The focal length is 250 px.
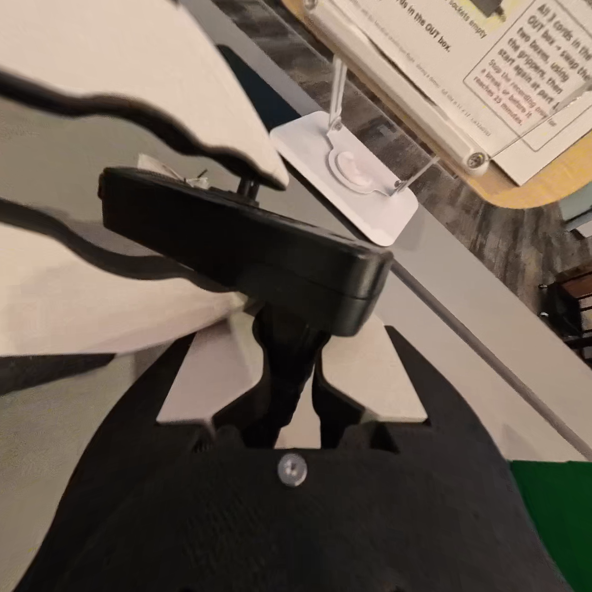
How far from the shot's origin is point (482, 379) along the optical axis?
0.313 meters

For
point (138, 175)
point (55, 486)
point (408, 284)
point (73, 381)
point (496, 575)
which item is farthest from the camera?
point (408, 284)

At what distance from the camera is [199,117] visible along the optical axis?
0.203ft

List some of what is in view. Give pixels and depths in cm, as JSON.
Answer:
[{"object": "strip", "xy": [243, 250], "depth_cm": 7.5}, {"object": "black plug", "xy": [285, 375], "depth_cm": 9.2}]

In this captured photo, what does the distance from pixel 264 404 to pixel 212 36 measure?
0.537 m

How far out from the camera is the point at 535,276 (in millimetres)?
2100

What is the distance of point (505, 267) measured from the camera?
6.403ft

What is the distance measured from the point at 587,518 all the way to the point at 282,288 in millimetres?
323

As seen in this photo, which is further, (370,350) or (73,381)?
(73,381)

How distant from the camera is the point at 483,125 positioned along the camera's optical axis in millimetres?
204

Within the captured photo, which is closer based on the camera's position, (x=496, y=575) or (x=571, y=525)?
(x=496, y=575)

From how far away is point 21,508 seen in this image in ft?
0.433

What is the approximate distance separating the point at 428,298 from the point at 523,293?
2.217m

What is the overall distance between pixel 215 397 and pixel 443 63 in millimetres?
288

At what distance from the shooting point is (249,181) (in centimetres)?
9.0

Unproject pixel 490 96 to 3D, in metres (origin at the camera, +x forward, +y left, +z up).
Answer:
(0.197, -0.155, 0.159)

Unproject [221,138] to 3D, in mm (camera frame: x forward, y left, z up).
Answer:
(68, 20, 43)

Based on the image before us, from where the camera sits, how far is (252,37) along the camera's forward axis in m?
1.905
